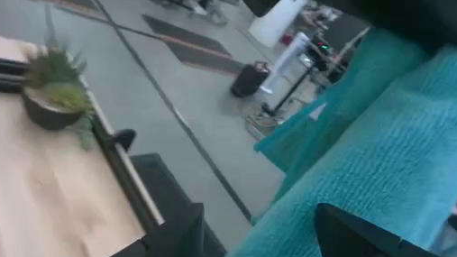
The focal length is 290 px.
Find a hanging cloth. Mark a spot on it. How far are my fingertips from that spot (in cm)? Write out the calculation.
Where the fingertips would meet: pixel (261, 212), depth ≈ 10.9 cm
Hanging cloth: pixel (367, 170), depth ≈ 10.8 cm
Ahead = object depth − fingertip depth = 10.8 − 10.9 = -0.1 cm
Right of the fingertips ≈ 3.9 cm
Down from the fingertips ≈ -1.6 cm
Total distance = √(ahead² + right² + down²) = √((-0.1)² + 3.9² + (-1.6)²) = 4.2 cm
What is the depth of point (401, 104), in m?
0.109
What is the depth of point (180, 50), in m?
3.633
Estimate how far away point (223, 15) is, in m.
5.415
